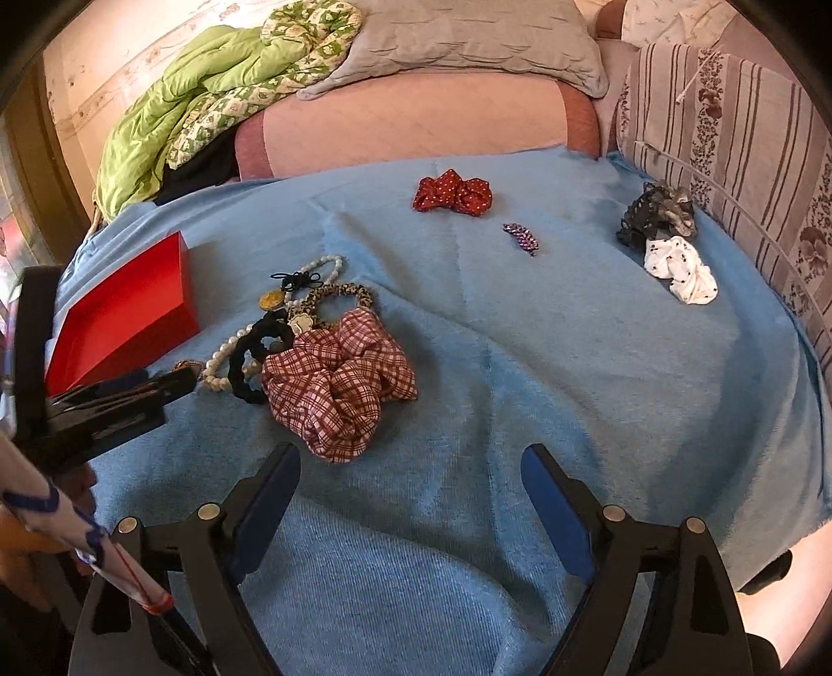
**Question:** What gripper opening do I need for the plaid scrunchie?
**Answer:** 7.7 cm

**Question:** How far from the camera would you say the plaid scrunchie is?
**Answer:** 15.4 cm

